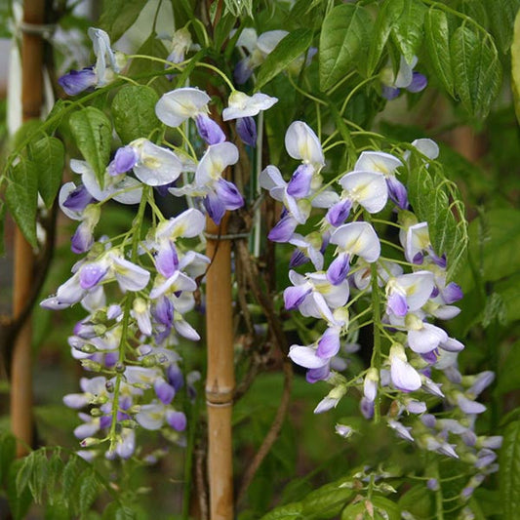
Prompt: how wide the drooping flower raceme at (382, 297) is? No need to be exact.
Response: about 0.08 m

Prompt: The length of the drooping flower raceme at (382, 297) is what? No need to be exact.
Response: about 0.18 m

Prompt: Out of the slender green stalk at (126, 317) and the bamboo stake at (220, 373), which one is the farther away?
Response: the bamboo stake

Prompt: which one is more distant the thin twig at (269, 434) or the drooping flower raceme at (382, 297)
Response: the thin twig

